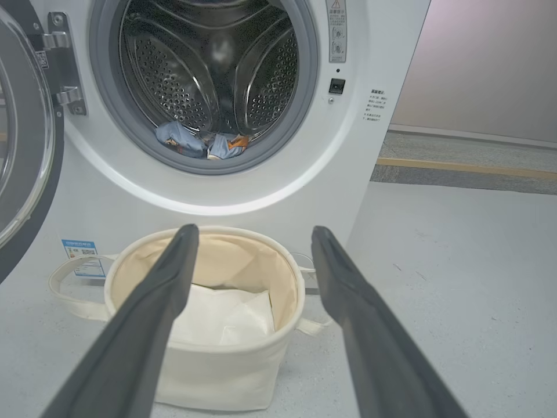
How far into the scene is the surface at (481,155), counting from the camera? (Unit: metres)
Approximately 1.396 m.

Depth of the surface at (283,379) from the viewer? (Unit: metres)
Approximately 0.548 m.

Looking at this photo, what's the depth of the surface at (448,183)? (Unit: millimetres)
Approximately 1344 mm.

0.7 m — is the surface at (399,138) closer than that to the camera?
No.

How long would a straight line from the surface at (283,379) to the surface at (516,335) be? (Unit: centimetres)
Approximately 59.0 cm.

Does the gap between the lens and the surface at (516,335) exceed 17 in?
Yes.

